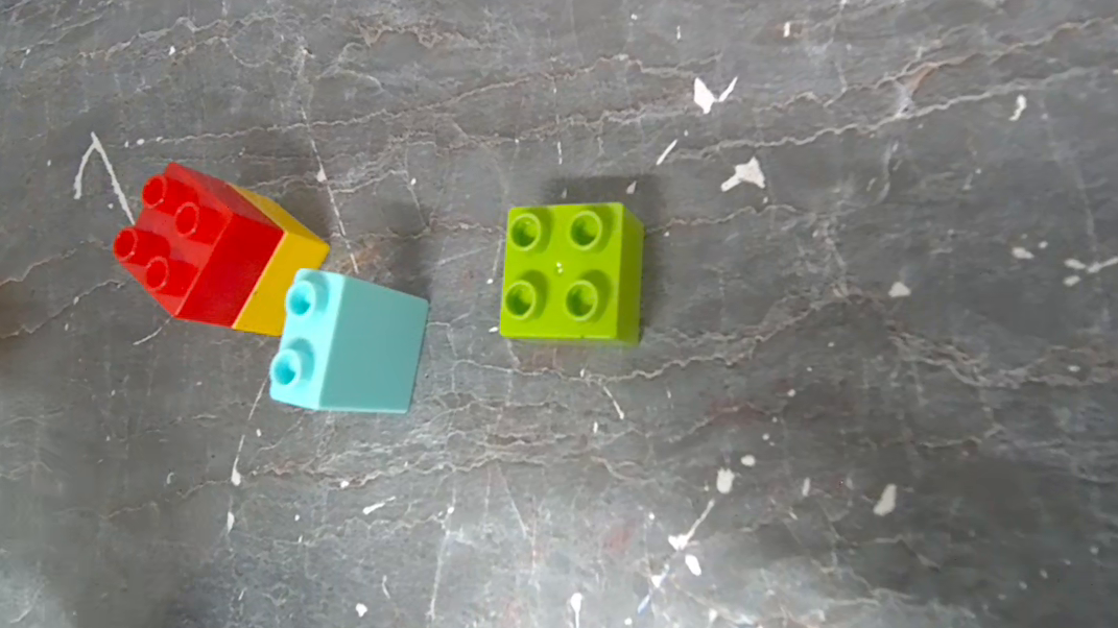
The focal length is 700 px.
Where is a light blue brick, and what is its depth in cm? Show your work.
Position in the image: (349, 352)
Opposite edges: (284, 332), (418, 362)
Size in pixels = √((418 − 284)² + (362 − 332)²) = 137 px
Real size ≈ 3.7 cm
Distance = focal length × real size / size in pixels = 700 × 3.7 / 137 = 18.9 cm
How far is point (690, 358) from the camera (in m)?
0.179
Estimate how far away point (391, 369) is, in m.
0.195
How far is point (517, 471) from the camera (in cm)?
18.9
